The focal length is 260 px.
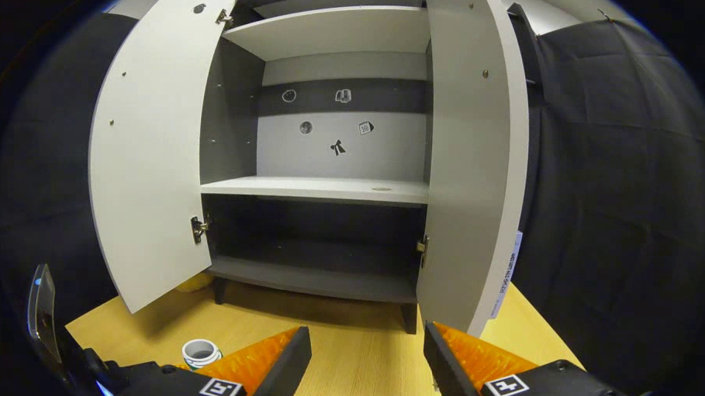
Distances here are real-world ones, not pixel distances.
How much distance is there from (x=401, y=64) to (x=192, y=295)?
978 mm

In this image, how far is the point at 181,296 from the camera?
569 millimetres

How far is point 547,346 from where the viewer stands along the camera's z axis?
1.097 feet

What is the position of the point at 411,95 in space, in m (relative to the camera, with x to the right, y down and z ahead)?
(0.156, -0.320, 0.612)

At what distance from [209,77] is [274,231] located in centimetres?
55.4

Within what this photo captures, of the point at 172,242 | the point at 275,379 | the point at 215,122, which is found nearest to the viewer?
the point at 275,379

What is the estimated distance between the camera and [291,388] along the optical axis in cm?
8.7

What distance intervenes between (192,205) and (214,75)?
0.347 metres

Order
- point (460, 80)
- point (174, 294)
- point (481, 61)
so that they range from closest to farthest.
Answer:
1. point (481, 61)
2. point (460, 80)
3. point (174, 294)

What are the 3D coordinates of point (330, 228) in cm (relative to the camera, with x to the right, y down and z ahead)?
(-6.8, 10.5, 74.0)

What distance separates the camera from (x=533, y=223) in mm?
899

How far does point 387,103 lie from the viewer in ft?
2.055

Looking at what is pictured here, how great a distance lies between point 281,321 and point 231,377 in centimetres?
53.4

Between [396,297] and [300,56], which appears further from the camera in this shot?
[300,56]

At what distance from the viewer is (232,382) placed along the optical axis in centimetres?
6.3

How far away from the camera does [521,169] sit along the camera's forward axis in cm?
14.8

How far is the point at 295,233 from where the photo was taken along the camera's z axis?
0.758 metres

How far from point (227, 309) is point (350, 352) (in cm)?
35.9

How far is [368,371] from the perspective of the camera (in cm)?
37.0

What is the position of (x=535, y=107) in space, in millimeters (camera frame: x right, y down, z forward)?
(838, -509, 852)

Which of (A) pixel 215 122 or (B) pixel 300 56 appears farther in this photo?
(B) pixel 300 56

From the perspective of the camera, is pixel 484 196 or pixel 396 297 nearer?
pixel 484 196

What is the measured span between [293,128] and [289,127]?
0.013 metres
